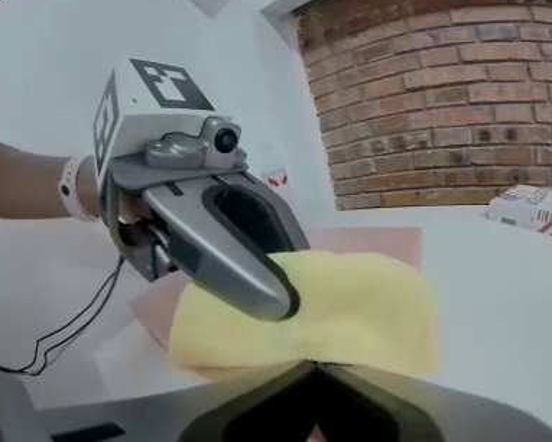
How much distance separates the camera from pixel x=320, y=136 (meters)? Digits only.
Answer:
0.753
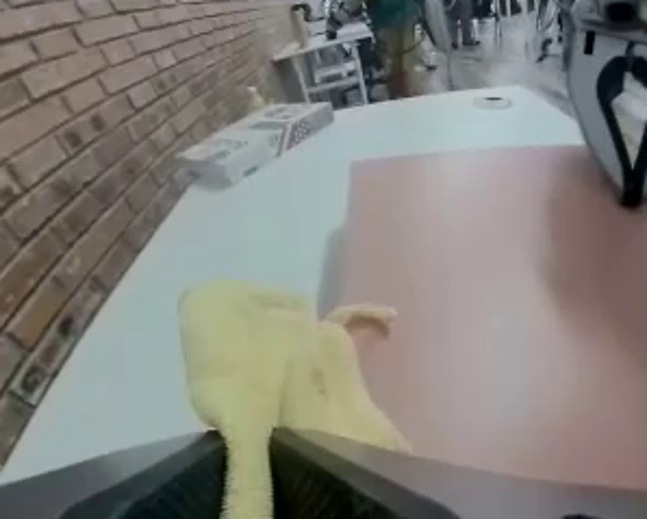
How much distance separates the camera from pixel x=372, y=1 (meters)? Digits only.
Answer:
1.713
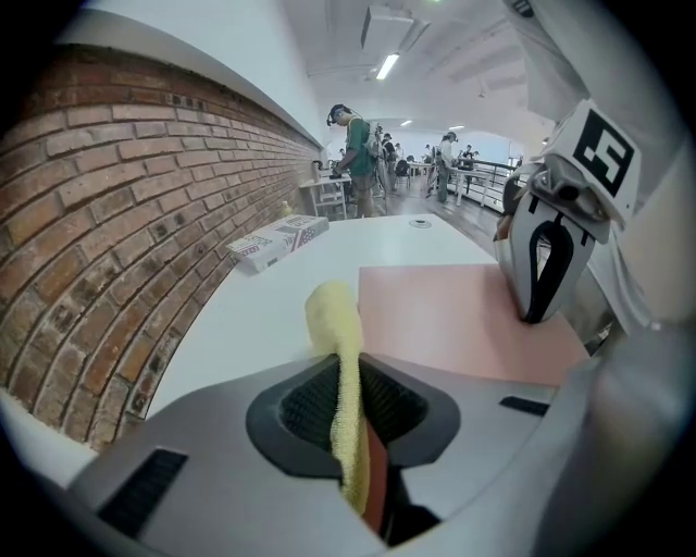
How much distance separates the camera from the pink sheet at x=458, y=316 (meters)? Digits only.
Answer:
0.133
